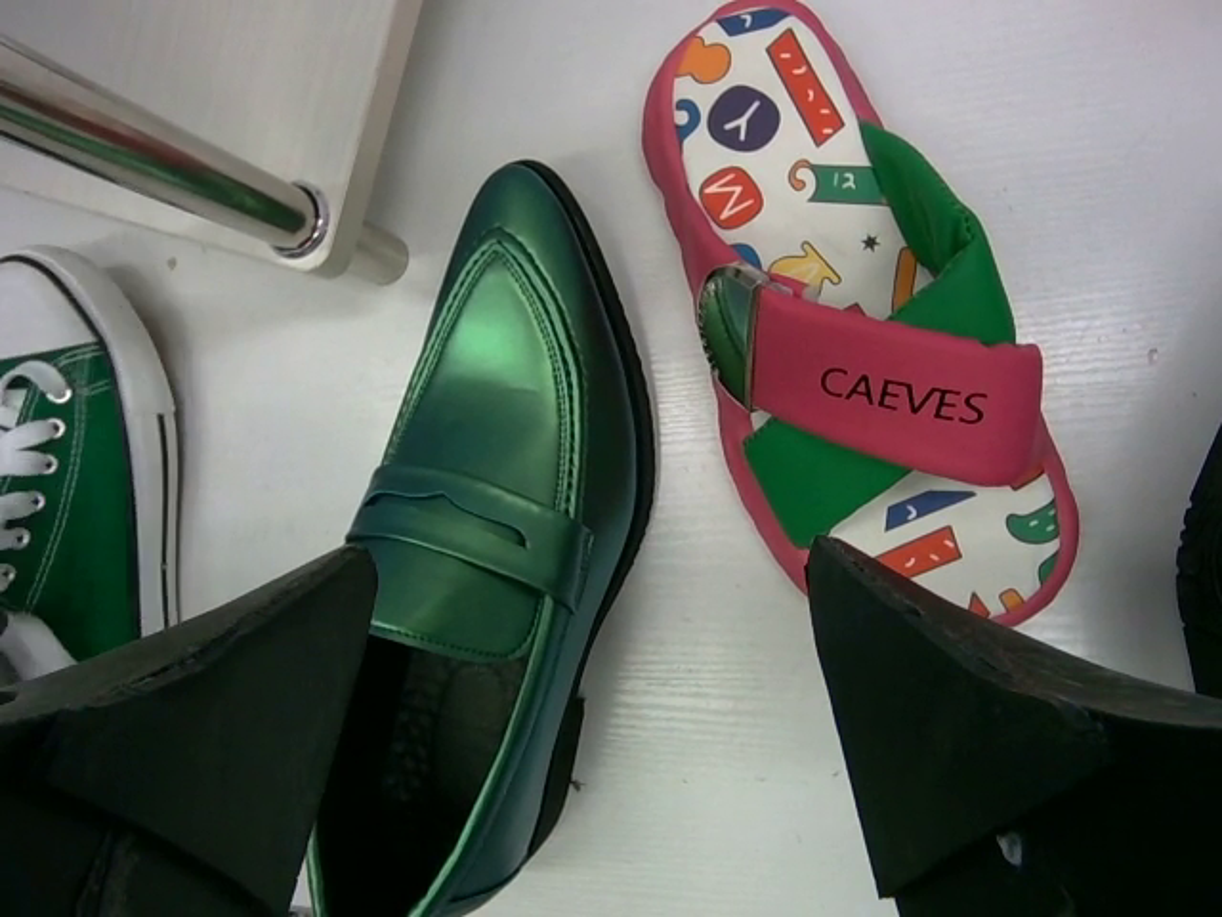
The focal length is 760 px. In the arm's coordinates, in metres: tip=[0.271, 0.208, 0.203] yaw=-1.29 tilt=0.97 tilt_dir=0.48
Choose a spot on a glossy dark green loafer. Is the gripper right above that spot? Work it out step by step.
Glossy dark green loafer: pixel (503, 514)
Spot straight below the gripper: (723, 537)
Offset right in the picture ≈ -0.069 m
Offset up in the picture ≈ 0.010 m
Picture right, in the arm's axes = (cos(yaw), sin(yaw)) = (cos(-1.29), sin(-1.29)) = (0.277, -0.961)
Picture up, in the arm's axes = (-sin(yaw), cos(yaw)) = (0.961, 0.277)
Move = offset right × picture right + offset up × picture up = -0.069 × (0.277, -0.961) + 0.010 × (0.961, 0.277) = (-0.010, 0.069) m
New position = tip + move = (0.271, 0.208) + (-0.010, 0.069) = (0.261, 0.277) m
Distance to move = √((-0.010)² + 0.069²) = 0.070 m
Lined up (within 0.02 m)? 0.070 ≥ 0.02, so no
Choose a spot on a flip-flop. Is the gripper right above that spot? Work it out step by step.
Flip-flop: pixel (892, 438)
Spot straight below the gripper: (723, 537)
Offset right in the picture ≈ 0.064 m
Offset up in the picture ≈ 0.031 m
Picture right, in the arm's axes = (cos(yaw), sin(yaw)) = (cos(-1.29), sin(-1.29)) = (0.277, -0.961)
Picture up, in the arm's axes = (-sin(yaw), cos(yaw)) = (0.961, 0.277)
Move = offset right × picture right + offset up × picture up = 0.064 × (0.277, -0.961) + 0.031 × (0.961, 0.277) = (0.048, -0.053) m
New position = tip + move = (0.271, 0.208) + (0.048, -0.053) = (0.319, 0.155) m
Distance to move = √(0.048² + (-0.053)²) = 0.072 m
Lined up (within 0.02 m)? 0.072 ≥ 0.02, so no
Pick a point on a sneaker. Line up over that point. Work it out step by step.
Sneaker: pixel (86, 405)
Spot straight below the gripper: (723, 537)
Offset right in the picture ≈ -0.294 m
Offset up in the picture ≈ 0.066 m
Picture right, in the arm's axes = (cos(yaw), sin(yaw)) = (cos(-1.29), sin(-1.29)) = (0.277, -0.961)
Picture up, in the arm's axes = (-sin(yaw), cos(yaw)) = (0.961, 0.277)
Move = offset right × picture right + offset up × picture up = -0.294 × (0.277, -0.961) + 0.066 × (0.961, 0.277) = (-0.018, 0.301) m
New position = tip + move = (0.271, 0.208) + (-0.018, 0.301) = (0.253, 0.509) m
Distance to move = √((-0.018)² + 0.301²) = 0.302 m
Lined up before the move (within 0.02 m)? 0.302 ≥ 0.02, so no
